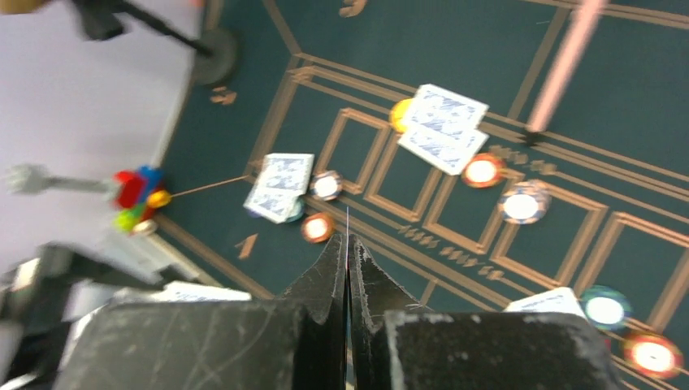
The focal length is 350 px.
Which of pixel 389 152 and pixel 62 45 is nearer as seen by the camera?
pixel 389 152

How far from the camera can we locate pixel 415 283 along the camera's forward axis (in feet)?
1.516

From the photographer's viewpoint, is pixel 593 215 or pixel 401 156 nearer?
pixel 593 215

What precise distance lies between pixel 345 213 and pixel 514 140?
0.241m

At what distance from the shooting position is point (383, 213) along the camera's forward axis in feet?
1.602

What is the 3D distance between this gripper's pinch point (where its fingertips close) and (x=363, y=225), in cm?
35.2

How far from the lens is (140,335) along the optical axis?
0.033 metres

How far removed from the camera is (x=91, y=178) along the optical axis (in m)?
0.648

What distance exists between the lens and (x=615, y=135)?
38.6 cm

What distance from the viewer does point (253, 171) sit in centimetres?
58.8

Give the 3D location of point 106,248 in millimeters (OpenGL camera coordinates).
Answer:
(-505, -100, -722)

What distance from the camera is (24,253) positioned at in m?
0.616

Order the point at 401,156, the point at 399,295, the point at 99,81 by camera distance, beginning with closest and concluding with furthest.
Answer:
1. the point at 399,295
2. the point at 401,156
3. the point at 99,81

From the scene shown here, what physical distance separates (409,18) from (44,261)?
493 mm

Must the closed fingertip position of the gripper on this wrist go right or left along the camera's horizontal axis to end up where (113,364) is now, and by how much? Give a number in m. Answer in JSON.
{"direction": "left", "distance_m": 0.019}

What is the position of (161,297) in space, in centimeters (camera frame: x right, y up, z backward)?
(-16.8, -8.7, -31.1)

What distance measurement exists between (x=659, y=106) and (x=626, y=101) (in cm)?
3.0

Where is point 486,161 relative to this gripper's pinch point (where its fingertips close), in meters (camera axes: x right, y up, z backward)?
(0.166, 0.073, -0.278)

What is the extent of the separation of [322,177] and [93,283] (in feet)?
0.997

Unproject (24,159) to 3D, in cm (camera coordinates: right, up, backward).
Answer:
(-52.1, 6.4, -55.6)

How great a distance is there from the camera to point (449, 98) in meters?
0.462

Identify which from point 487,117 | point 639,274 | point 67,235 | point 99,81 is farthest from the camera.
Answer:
point 67,235

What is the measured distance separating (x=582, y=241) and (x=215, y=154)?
0.566m

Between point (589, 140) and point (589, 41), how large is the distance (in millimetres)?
117

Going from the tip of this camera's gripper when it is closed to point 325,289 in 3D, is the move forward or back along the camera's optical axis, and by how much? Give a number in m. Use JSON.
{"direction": "back", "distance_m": 0.060}

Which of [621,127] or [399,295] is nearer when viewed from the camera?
[399,295]

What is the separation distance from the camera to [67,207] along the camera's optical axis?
2.099 feet
